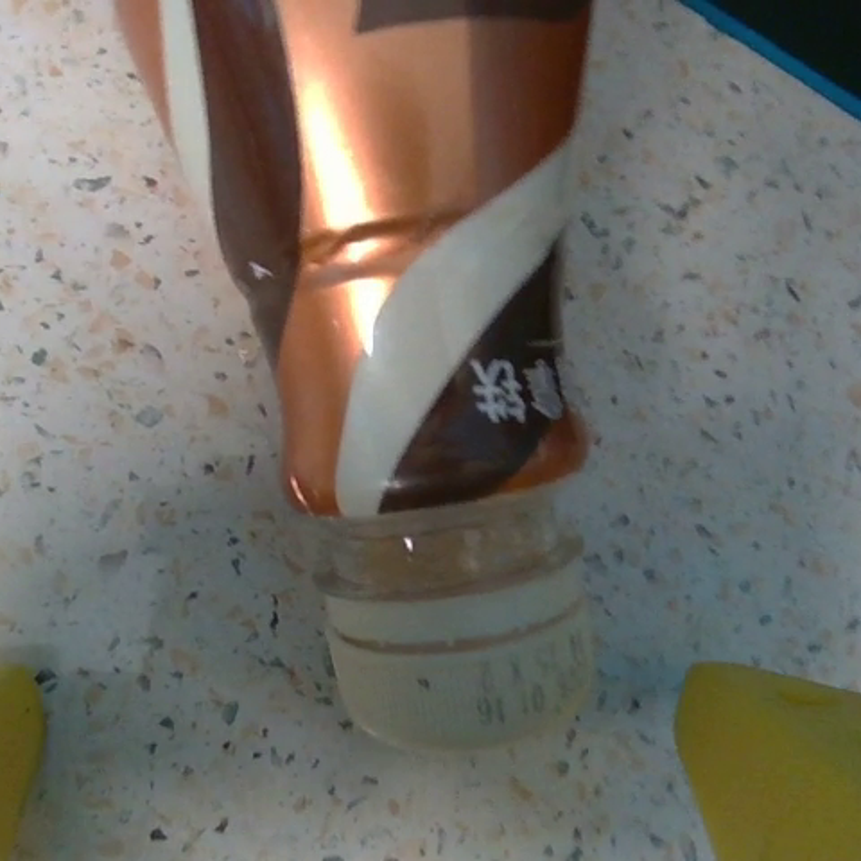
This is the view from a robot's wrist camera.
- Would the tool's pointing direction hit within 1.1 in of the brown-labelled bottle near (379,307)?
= nope
